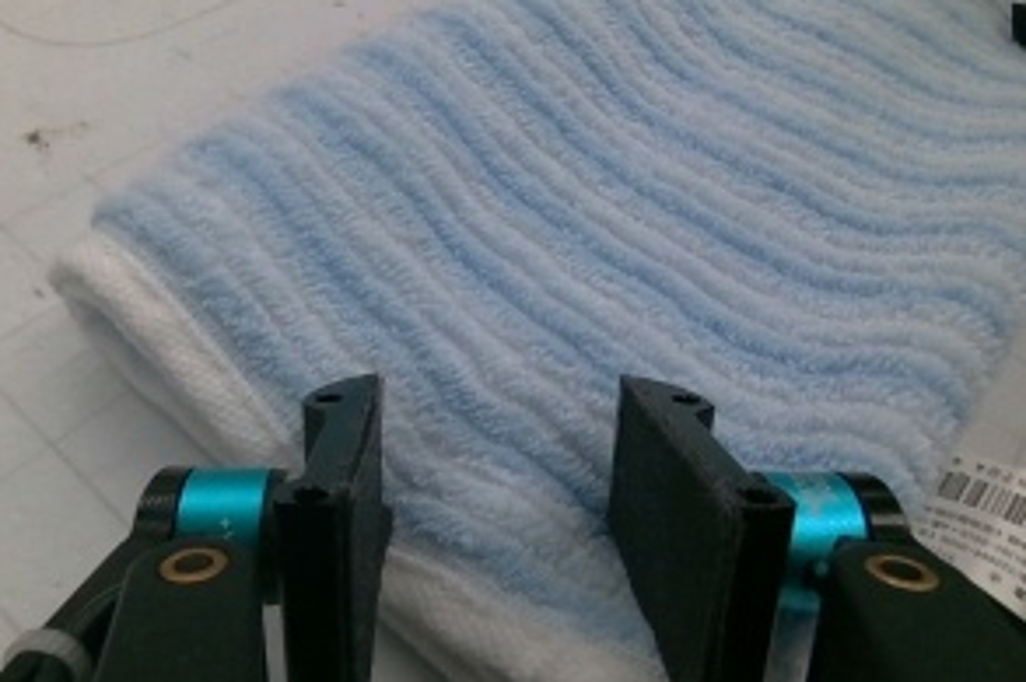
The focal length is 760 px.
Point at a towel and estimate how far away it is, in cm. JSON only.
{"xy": [667, 197], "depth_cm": 14.8}
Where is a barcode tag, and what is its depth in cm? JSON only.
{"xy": [1003, 501], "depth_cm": 13.1}
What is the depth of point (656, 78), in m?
0.170
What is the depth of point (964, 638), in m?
0.060
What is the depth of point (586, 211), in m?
0.142
